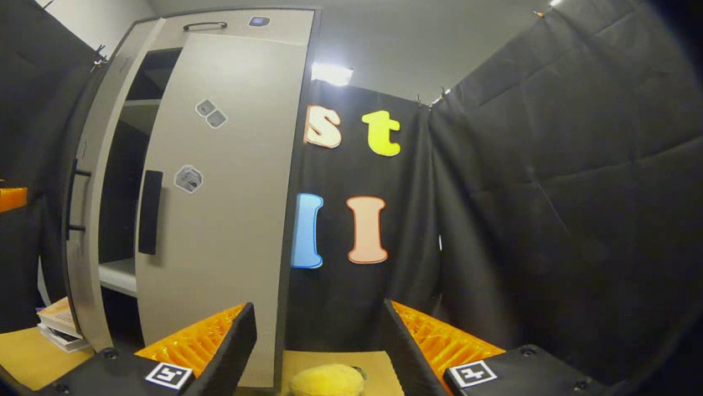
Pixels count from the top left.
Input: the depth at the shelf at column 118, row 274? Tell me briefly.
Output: Around 0.451 metres.
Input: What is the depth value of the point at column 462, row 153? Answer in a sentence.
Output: The point at column 462, row 153 sits about 1.021 metres away.
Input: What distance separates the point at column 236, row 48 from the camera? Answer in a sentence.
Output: Its depth is about 0.389 metres.
